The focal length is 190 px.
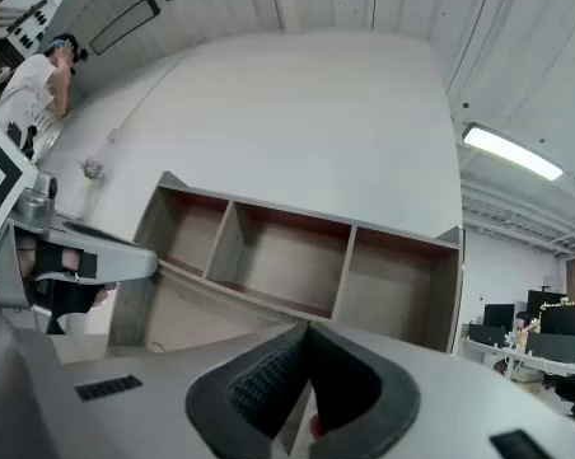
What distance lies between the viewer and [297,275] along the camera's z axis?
52.6 cm

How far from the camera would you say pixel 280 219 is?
0.526m

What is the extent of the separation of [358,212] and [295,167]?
0.267 m

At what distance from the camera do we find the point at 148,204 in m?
0.559

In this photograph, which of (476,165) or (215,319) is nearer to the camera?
(215,319)

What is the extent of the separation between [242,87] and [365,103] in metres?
0.651

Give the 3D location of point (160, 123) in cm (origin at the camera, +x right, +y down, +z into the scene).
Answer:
(-75.3, -61.0, 95.1)

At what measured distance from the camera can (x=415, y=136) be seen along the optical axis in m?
0.589

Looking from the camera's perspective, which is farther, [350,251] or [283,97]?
[283,97]

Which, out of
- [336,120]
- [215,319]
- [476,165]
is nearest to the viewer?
[215,319]

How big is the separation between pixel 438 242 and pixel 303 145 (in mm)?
542

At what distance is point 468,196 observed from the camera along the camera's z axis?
6.710 feet

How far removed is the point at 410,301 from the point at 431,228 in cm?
23.4

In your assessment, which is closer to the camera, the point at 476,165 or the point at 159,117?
the point at 159,117

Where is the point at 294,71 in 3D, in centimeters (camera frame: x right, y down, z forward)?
(1.8, -83.7, 84.9)

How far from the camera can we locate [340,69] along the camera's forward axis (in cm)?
79.3

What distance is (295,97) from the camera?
0.770m

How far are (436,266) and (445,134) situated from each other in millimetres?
560

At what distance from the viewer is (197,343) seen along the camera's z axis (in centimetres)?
52.3

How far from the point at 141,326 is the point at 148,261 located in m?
0.673

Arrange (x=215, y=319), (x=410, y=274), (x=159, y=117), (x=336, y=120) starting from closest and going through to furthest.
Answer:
(x=410, y=274), (x=215, y=319), (x=336, y=120), (x=159, y=117)

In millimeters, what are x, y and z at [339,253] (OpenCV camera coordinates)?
(143, 68, 520)

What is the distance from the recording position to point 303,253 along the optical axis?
54.2cm
